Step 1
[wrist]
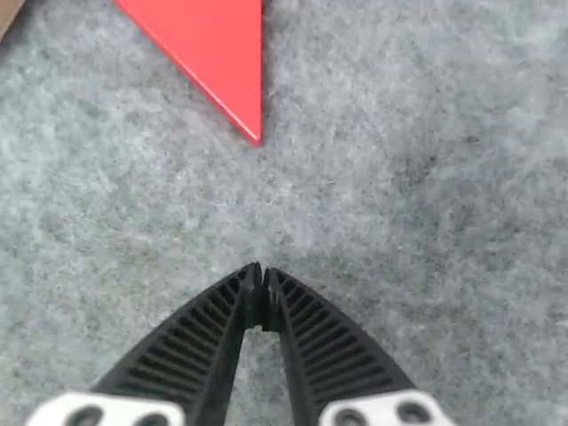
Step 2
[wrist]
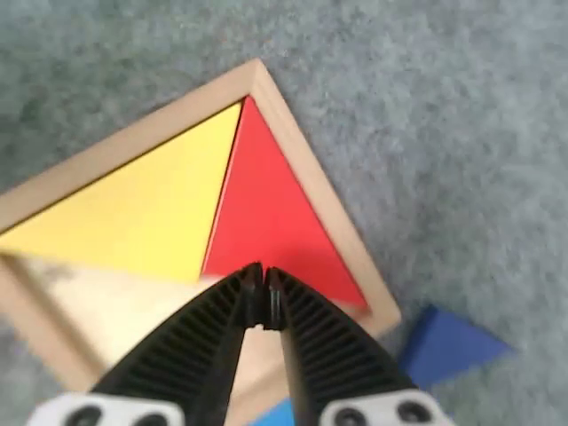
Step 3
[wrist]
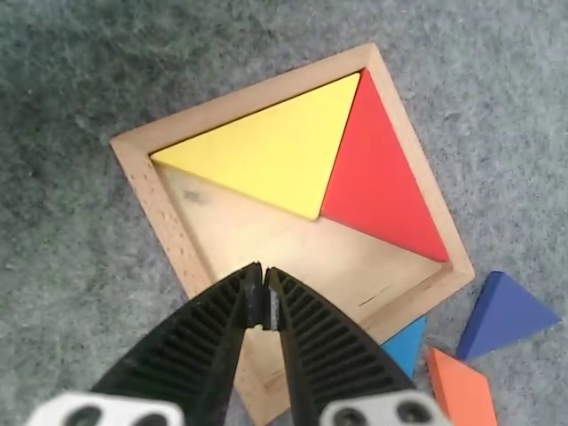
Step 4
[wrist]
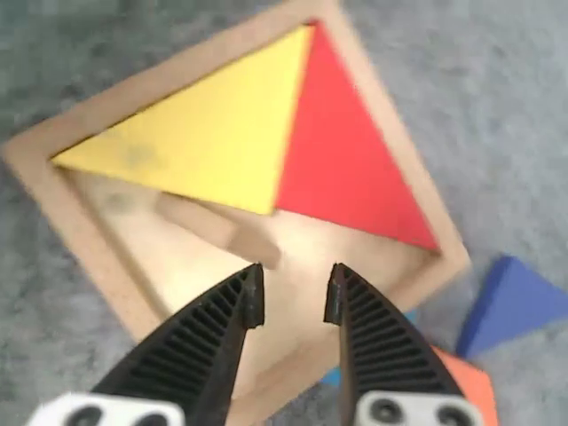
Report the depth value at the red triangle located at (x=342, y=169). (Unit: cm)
14.8 centimetres

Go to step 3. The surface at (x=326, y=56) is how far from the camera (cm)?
18.2 centimetres

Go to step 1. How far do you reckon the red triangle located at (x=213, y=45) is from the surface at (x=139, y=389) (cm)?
10.5 centimetres

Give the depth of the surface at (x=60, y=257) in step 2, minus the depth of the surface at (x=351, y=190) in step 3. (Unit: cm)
-3.5 centimetres

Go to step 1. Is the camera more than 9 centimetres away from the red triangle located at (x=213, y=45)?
yes

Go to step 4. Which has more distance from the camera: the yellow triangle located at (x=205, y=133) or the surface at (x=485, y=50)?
the surface at (x=485, y=50)

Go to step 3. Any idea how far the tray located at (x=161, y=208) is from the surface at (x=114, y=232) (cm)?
2.0 centimetres

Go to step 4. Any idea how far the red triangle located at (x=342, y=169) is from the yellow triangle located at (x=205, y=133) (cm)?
5.1 centimetres

